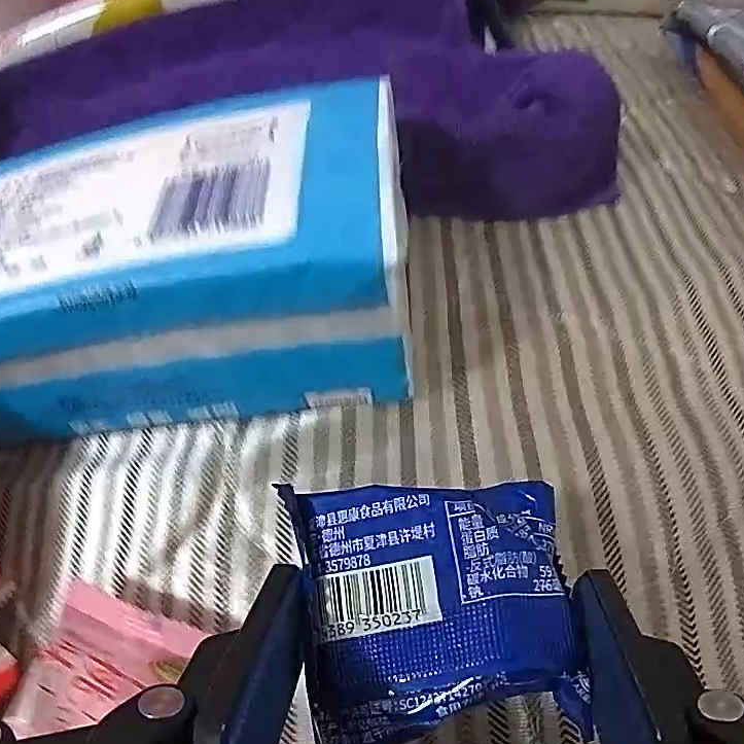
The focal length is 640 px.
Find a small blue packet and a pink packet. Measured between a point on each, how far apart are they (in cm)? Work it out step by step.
Small blue packet: pixel (429, 616), depth ~ 10.2 cm
Pink packet: pixel (100, 646), depth ~ 12.6 cm
Offset in the image plane ~ 8.0 cm
Depth offset = 12.6 - 10.2 = 2.4 cm
Distance = sqrt(offset in the image plane**2 + depth offset**2) = sqrt(8.0**2 + 2.4**2) = 8.4 cm
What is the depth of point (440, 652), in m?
0.099
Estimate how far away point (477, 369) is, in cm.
18.5
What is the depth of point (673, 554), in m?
0.149
